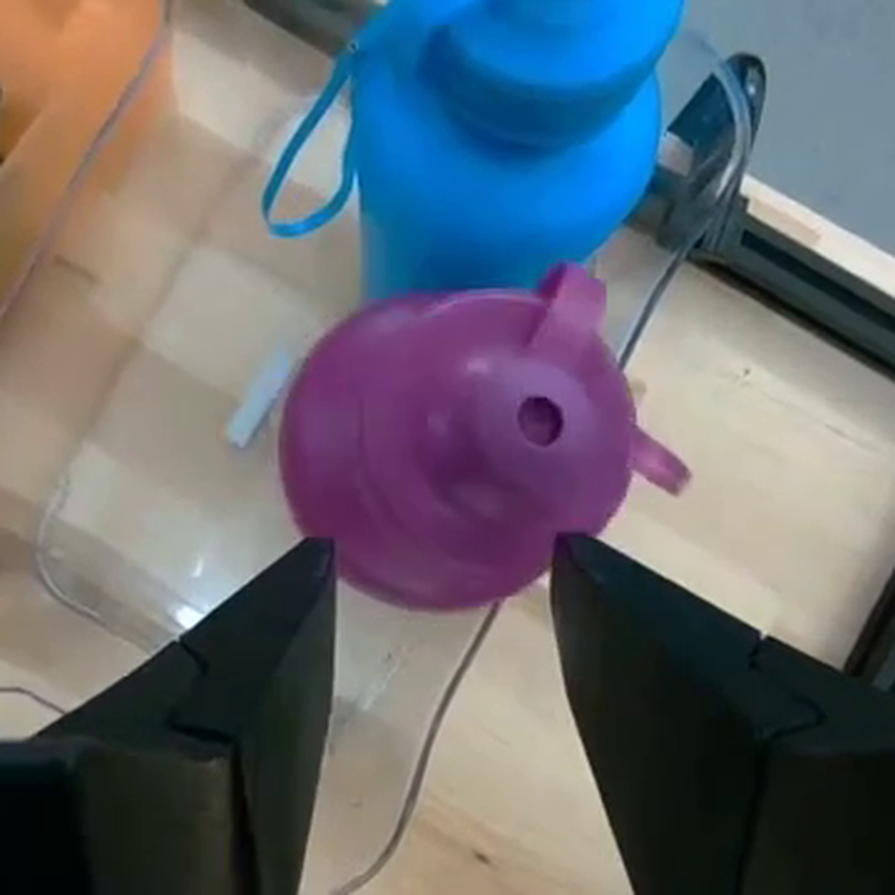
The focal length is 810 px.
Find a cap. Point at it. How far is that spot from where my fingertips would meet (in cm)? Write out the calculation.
Where the fingertips would meet: at (462, 580), depth ≈ 10.9 cm
Cap: at (453, 481), depth ≈ 14.7 cm
Forward = object depth - fingertip depth = 14.7 - 10.9 = 3.8 cm
Right of the fingertips ≈ 0.2 cm
Down from the fingertips ≈ -1.2 cm
Total distance = √(forward² + right² + down²) = √(3.8² + 0.2² + (-1.2)²) = 4.0 cm
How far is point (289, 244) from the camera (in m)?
0.32
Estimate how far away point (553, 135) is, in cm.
15.7
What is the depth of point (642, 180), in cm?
18.4
